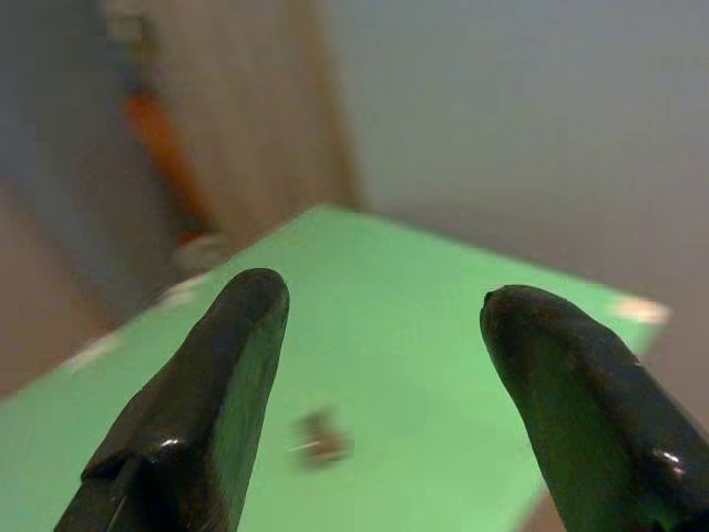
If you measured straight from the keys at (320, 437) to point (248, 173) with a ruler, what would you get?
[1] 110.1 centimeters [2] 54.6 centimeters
[2] 54.6 centimeters
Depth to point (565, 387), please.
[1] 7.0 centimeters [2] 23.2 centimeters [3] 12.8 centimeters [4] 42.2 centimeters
[1] 7.0 centimeters
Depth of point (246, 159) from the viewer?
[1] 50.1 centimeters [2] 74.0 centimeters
[2] 74.0 centimeters
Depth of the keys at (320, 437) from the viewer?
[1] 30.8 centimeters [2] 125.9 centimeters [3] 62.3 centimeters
[1] 30.8 centimeters
